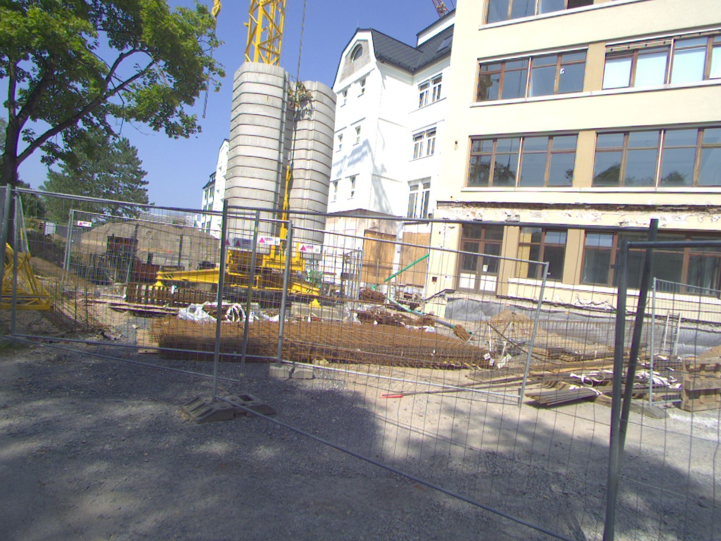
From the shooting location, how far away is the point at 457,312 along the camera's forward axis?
22301 mm

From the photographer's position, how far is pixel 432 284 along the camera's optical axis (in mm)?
23201

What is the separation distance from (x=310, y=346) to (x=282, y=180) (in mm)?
7293

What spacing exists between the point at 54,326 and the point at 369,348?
525 centimetres

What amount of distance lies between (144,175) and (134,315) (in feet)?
222

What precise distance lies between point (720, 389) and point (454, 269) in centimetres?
1551

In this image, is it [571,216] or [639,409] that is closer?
[639,409]

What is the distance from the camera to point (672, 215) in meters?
17.8

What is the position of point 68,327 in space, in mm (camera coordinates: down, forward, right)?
(868, 7261, -4613)

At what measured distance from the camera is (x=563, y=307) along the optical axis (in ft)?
65.1

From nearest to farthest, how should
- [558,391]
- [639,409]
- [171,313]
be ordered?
[639,409] < [558,391] < [171,313]

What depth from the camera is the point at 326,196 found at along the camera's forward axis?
1384cm

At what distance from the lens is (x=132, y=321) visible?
9.46 metres

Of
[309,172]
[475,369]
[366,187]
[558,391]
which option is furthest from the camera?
[366,187]

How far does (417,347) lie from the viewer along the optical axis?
321 inches

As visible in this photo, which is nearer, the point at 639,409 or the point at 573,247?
the point at 639,409

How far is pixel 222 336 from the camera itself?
7156 mm

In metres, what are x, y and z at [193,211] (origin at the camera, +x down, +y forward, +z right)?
(-0.63, 5.07, -1.86)

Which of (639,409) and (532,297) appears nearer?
(639,409)

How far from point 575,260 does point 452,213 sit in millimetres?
6358

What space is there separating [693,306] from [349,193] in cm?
2496

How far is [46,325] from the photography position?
298 inches

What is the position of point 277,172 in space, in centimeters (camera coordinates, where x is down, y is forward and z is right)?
(-264, 1265, -231)
